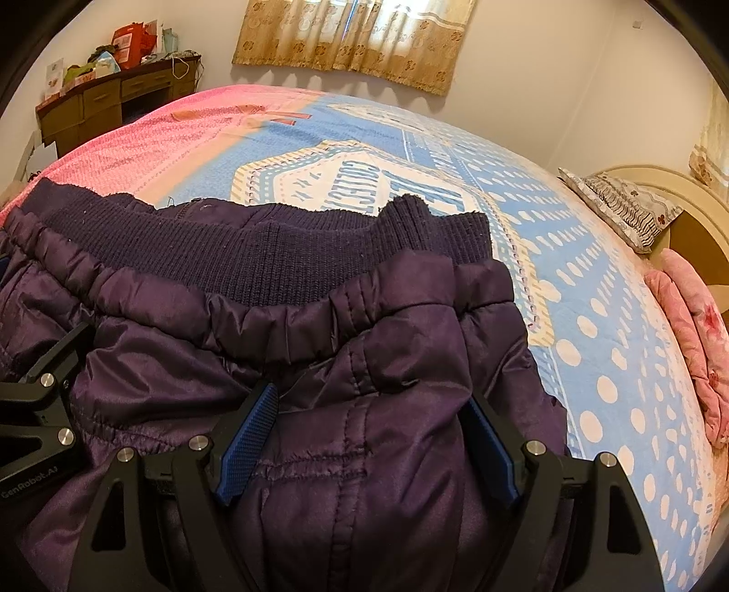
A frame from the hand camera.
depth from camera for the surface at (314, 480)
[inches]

2.8

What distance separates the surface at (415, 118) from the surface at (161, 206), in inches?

34.6

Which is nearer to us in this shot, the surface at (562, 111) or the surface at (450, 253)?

surface at (450, 253)

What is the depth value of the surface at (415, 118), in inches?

30.4

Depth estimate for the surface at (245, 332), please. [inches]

4.0

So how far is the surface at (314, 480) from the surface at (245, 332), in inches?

2.4

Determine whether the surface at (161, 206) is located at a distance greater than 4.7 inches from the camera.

Yes

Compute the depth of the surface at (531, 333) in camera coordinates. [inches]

7.9

